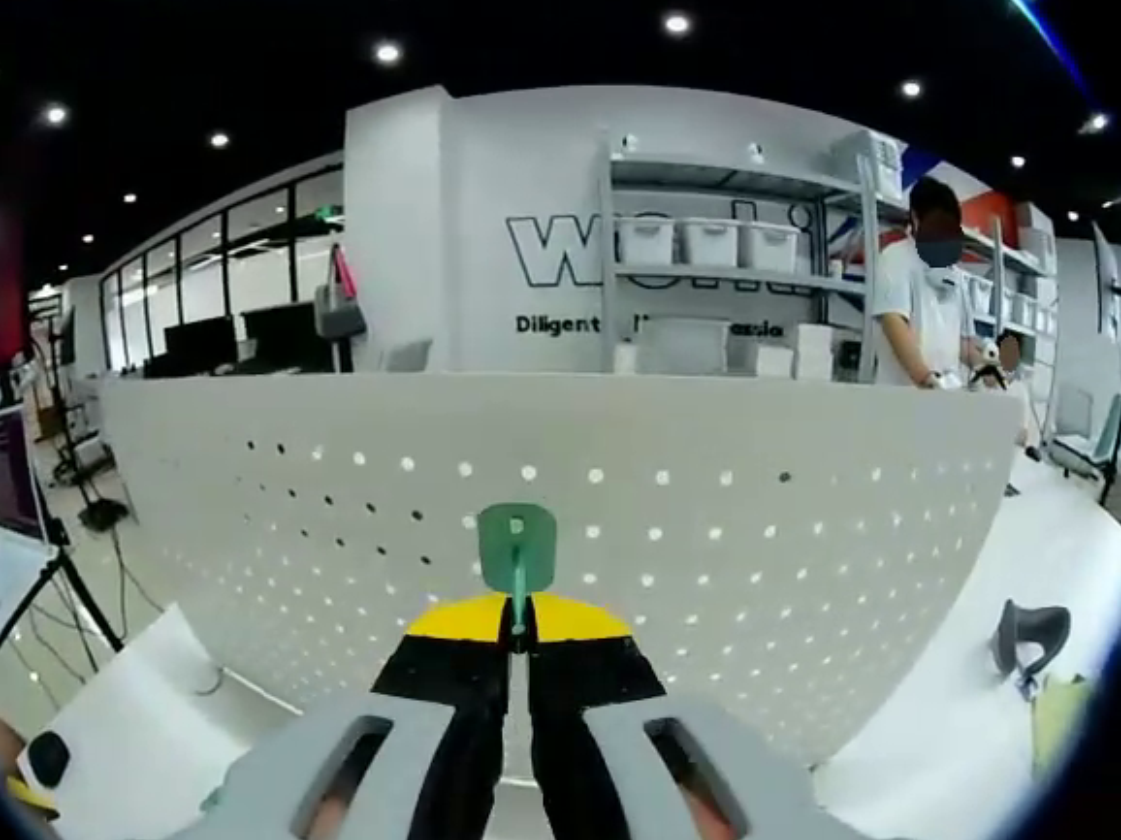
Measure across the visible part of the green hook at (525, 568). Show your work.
Actual span ≈ 2.3 cm
Edges: (481, 568), (553, 568)
Span in the image = 553 - 481 = 72 px
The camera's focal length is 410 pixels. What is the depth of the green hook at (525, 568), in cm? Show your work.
Distance = focal length * actual span / span in the image = 410 * 2.3 / 72 = 13.1 cm
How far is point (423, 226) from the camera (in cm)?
225.3
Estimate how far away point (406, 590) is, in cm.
19.3
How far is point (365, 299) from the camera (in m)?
2.438
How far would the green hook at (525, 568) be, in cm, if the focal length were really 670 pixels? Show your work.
Distance = focal length * actual span / span in the image = 670 * 2.3 / 72 = 21.4 cm
